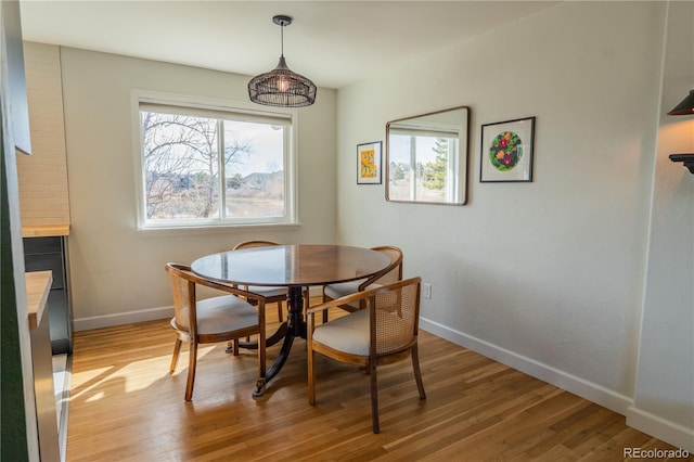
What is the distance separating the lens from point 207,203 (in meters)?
3.90

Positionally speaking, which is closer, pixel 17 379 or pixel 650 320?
pixel 17 379

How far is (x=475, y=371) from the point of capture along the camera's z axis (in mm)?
2682

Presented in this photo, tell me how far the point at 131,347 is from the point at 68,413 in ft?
2.96

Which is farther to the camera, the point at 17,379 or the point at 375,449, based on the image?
the point at 375,449

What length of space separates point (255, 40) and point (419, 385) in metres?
2.66

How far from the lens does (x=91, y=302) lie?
3.41 m

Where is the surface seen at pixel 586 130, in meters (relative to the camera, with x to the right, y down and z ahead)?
(1.38, -0.58, 2.27)

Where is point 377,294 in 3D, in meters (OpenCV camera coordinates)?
(0.15, 0.31, 1.96)

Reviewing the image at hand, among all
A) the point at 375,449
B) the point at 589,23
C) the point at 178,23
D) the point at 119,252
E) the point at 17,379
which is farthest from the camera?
the point at 119,252

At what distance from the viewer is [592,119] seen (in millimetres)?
2240

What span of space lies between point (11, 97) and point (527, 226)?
2.62m

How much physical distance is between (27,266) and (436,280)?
121 inches

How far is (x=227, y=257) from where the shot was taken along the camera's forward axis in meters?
2.74

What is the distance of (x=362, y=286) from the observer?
2641mm

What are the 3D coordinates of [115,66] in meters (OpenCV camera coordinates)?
(-1.95, -1.39, 3.33)

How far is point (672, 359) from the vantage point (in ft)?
6.27

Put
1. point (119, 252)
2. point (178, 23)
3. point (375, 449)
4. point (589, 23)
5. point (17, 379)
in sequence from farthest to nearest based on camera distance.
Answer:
point (119, 252), point (178, 23), point (589, 23), point (375, 449), point (17, 379)

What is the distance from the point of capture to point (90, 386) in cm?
244

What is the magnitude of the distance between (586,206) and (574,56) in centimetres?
88

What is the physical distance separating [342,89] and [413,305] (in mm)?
3006

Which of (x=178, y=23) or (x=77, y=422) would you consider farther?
(x=178, y=23)

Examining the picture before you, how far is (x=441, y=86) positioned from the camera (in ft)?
10.3
